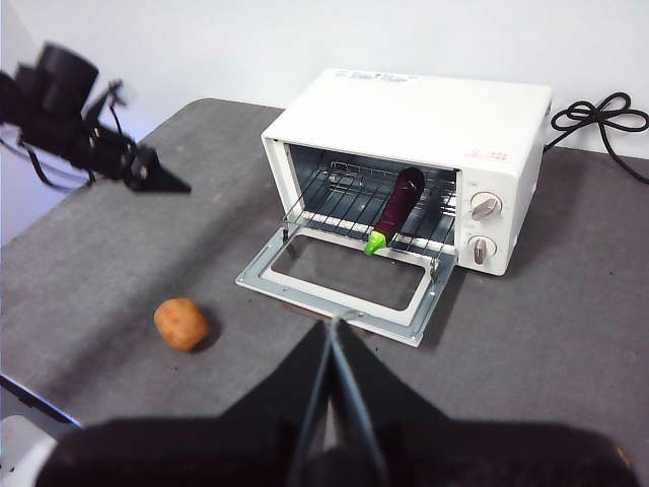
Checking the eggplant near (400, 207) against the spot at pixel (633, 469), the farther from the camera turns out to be the eggplant near (400, 207).
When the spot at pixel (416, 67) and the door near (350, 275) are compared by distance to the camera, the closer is the door near (350, 275).
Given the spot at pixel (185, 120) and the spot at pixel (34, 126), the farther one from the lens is the spot at pixel (185, 120).
